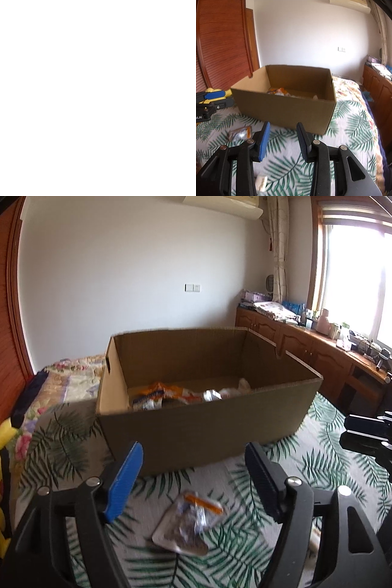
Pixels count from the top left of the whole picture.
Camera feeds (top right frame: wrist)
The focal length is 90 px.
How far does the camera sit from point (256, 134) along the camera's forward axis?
8.6cm

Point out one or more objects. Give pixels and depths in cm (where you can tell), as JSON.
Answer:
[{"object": "box", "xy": [285, 110], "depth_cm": 21.9}, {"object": "wooden louvred wardrobe", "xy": [217, 45], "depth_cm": 57.1}, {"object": "small white packet", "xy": [261, 184]}]

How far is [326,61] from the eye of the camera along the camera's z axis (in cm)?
176.7

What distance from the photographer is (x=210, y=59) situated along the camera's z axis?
542 millimetres

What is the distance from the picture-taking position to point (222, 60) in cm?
68.4

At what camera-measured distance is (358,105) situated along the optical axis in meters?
0.340

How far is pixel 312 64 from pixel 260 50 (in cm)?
130.4

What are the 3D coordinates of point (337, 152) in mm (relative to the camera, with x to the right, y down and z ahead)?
(41, 49, 68)

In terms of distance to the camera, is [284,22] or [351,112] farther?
[284,22]

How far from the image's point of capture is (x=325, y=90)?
37.0 cm

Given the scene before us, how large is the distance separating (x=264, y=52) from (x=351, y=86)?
1.968 m

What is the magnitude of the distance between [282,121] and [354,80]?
209.9cm

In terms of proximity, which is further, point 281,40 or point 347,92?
point 281,40

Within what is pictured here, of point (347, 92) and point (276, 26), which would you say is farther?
point (276, 26)

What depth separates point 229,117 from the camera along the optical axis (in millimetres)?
297

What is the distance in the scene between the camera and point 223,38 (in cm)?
60.9

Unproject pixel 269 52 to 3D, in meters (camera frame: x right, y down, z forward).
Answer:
(-0.548, -1.087, 1.950)

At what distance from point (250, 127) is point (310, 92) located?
0.297 meters
